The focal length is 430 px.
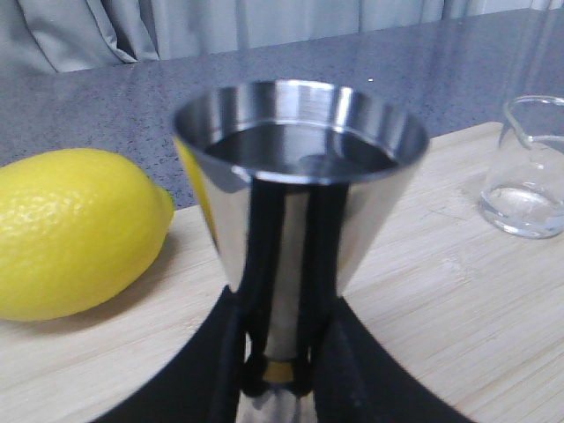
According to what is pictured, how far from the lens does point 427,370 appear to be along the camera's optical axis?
0.168m

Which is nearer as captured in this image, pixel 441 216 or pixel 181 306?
pixel 181 306

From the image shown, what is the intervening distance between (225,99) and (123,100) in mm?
360

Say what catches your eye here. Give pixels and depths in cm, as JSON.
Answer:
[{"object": "yellow lemon", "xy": [75, 229], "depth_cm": 15.5}, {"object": "jigger", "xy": [300, 195], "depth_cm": 5.9}]

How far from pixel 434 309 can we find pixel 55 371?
0.510ft

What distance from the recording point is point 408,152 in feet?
0.277

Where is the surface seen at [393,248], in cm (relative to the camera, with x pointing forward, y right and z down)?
(22.5, 5.7, 2.9)

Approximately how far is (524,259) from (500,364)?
0.224ft

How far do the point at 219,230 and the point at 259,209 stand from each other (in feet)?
0.045

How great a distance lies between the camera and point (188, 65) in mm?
505

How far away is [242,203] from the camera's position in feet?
0.209

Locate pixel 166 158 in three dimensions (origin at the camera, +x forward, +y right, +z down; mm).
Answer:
(332, -89, -27)

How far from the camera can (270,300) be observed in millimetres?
81

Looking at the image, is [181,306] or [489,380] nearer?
[489,380]

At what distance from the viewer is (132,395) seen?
67 millimetres

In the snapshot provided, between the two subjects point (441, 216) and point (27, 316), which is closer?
point (27, 316)

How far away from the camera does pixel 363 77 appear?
48.1cm

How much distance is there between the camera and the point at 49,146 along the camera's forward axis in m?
0.344
